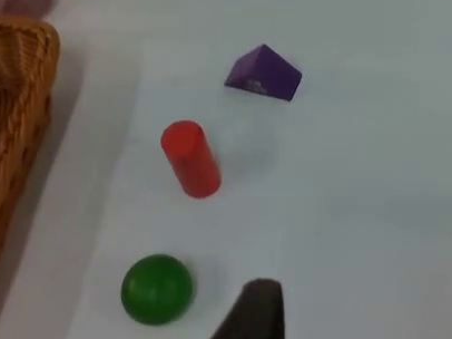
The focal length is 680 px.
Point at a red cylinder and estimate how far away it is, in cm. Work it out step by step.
Position in the image: (192, 160)
Edges: (172, 167), (210, 151)
Apparent span = √((210 − 172)² + (167 − 151)²) = 41 px
Real span ≈ 2.7 cm
Distance = focal length × real span ÷ apparent span = 680 × 2.7 ÷ 41 = 44.8 cm
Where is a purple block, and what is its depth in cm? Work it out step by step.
Position in the image: (263, 73)
Edges: (234, 63), (300, 79)
Apparent span = √((300 − 234)² + (79 − 63)²) = 68 px
Real span ≈ 5.6 cm
Distance = focal length × real span ÷ apparent span = 680 × 5.6 ÷ 68 = 56.0 cm
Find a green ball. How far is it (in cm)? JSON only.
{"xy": [158, 288], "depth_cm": 42.2}
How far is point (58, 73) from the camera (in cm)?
57.7
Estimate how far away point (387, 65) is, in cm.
55.1
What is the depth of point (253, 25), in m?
0.590
